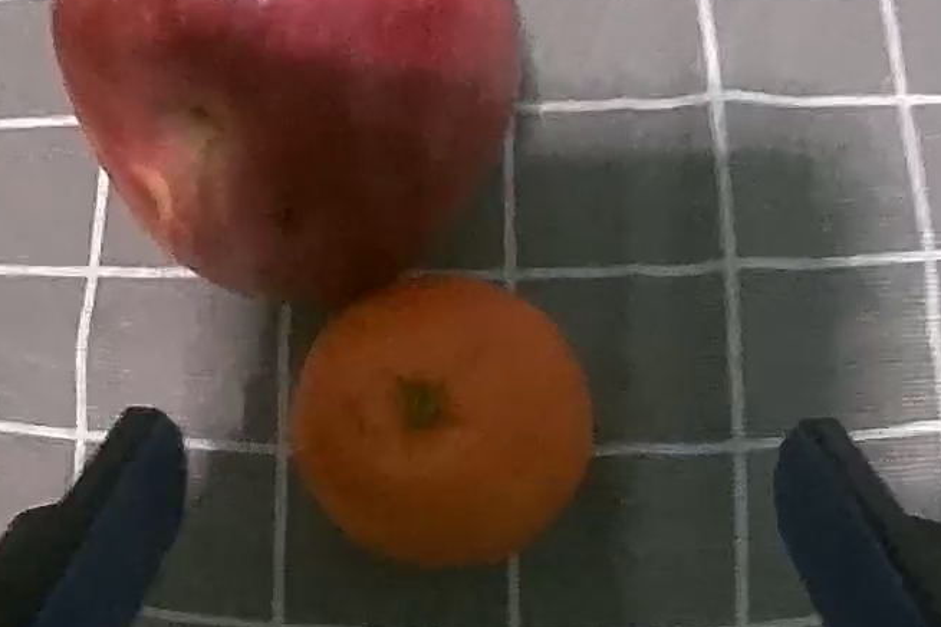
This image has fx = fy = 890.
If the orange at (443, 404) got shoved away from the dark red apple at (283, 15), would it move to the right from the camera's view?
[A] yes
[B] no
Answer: A
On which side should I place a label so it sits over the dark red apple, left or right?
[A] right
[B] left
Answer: B
